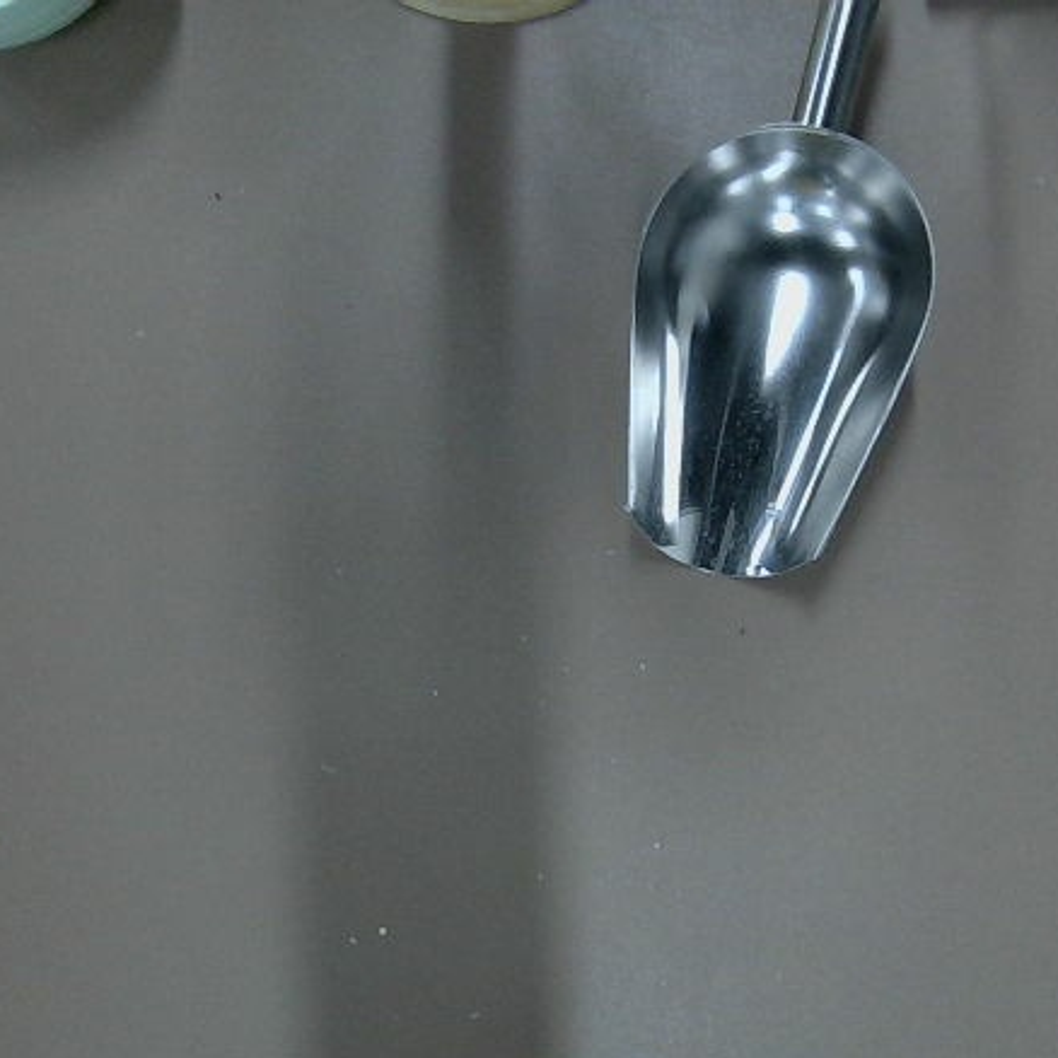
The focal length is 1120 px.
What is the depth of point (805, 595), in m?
0.399
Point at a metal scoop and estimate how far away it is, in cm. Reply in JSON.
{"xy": [783, 278], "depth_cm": 37.9}
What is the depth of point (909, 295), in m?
0.367
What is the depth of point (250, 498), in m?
0.409
